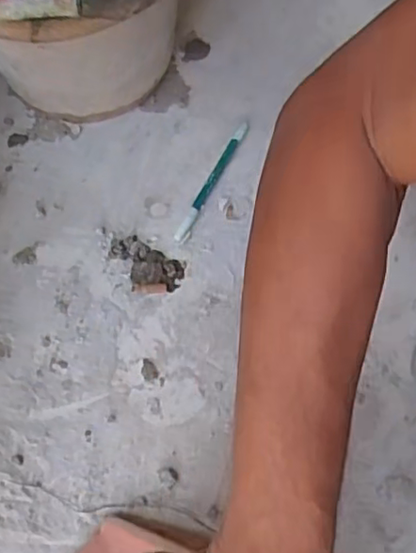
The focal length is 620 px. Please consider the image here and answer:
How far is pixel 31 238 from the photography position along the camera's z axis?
0.605m

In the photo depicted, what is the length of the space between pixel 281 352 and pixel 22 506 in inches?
12.54

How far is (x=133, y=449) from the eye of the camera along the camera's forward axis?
1.760 feet

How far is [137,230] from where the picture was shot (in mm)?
609

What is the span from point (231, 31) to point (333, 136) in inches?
17.80

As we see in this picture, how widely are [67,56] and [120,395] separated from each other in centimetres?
30.1

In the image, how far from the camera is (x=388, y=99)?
27.8 cm

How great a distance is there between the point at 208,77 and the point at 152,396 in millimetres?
351

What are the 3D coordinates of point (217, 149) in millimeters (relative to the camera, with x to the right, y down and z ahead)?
(10, -133, 649)

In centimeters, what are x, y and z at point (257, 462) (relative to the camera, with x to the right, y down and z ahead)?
(2.5, 9.5, 32.0)

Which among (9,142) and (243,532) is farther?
(9,142)

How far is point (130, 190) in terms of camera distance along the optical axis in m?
0.626

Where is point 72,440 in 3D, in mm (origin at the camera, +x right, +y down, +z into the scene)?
(-119, 144, 538)

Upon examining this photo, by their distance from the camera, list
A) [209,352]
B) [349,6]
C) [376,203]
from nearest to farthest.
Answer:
[376,203], [209,352], [349,6]

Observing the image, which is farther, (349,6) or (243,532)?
(349,6)

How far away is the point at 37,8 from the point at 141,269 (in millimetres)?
256

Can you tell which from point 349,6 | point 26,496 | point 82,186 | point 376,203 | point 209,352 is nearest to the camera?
point 376,203

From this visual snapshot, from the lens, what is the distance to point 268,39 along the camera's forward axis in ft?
2.311

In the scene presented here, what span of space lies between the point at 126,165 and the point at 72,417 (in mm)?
259

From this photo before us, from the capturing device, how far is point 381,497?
52.6cm

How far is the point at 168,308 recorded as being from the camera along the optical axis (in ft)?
1.916

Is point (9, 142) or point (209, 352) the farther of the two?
point (9, 142)

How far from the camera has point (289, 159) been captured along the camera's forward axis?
327mm
